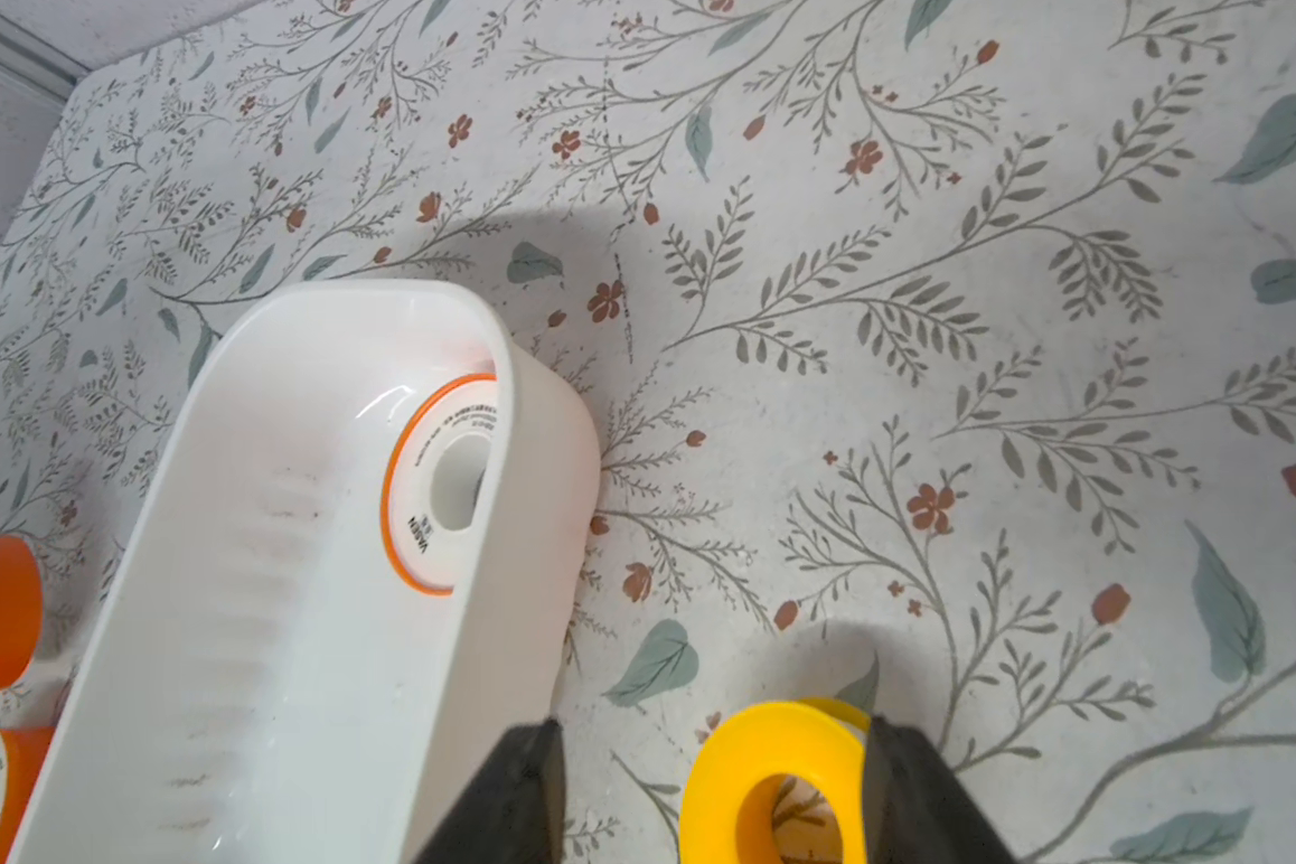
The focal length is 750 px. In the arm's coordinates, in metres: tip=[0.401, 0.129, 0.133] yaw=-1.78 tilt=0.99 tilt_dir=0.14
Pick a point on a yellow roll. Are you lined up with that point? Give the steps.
Yellow roll: at (726, 804)
Going straight down, the gripper lands at: (928, 750)
Error right in the picture ≈ -0.046 m
Error up in the picture ≈ -0.012 m
Picture right, in the arm's axes = (cos(yaw), sin(yaw)) = (cos(-1.78), sin(-1.78)) = (-0.208, -0.978)
Picture up, in the arm's axes = (-sin(yaw), cos(yaw)) = (0.978, -0.208)
Move = error right × picture right + error up × picture up = -0.046 × (-0.208, -0.978) + (-0.012) × (0.978, -0.208) = (-0.002, 0.047) m
New position = tip + move = (0.401, 0.129) + (-0.002, 0.047) = (0.399, 0.176) m
Distance to move = √((-0.002)² + 0.047²) = 0.047 m
Lined up (within 0.02 m)? 0.047 ≥ 0.02, so no
